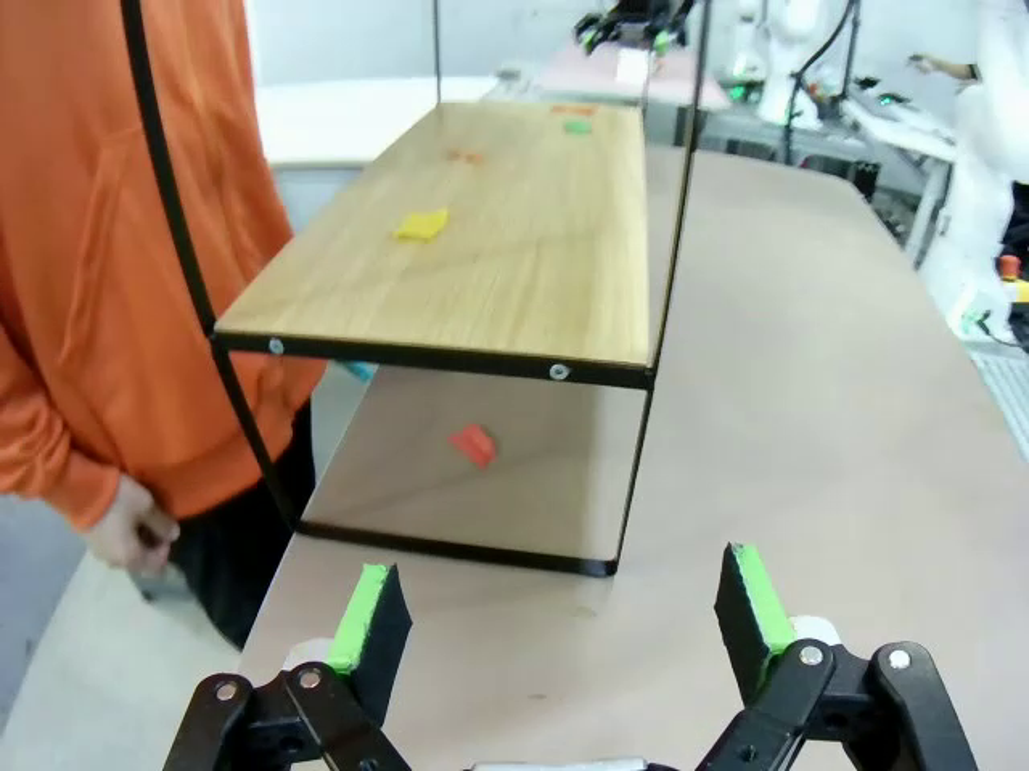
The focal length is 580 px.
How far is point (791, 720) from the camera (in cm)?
7.4
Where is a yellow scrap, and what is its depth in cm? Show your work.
Position in the image: (422, 225)
Endpoints: (397, 230), (446, 223)
Apparent size = √((446 - 397)² + (230 - 223)²) = 49 px
Physical size ≈ 2.8 cm
Distance from the camera = focal length × physical size / apparent size = 580 × 2.8 / 49 = 33.1 cm
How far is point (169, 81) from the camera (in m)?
0.342
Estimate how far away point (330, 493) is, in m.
0.382
